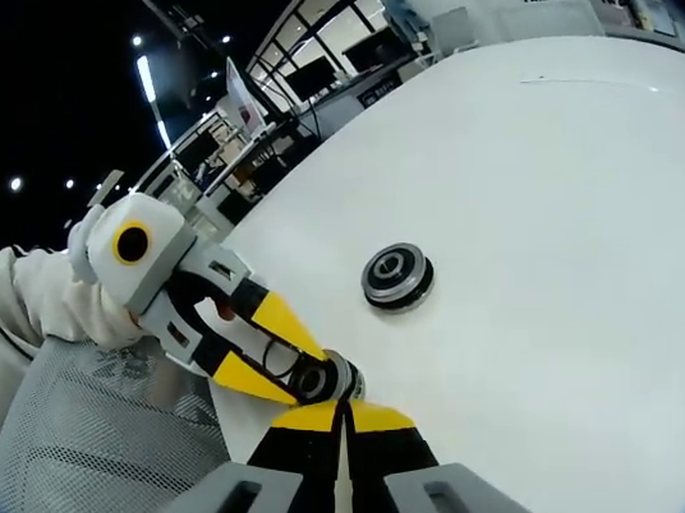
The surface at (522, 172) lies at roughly 16.7 centimeters from the camera.
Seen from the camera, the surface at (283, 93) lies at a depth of 392.6 centimeters.
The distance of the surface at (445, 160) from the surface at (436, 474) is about 25.8 centimeters.
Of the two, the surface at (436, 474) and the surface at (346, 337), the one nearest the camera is the surface at (436, 474).
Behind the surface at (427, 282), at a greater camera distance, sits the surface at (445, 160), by 9.7 centimeters.
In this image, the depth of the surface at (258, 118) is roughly 64.9 centimeters.
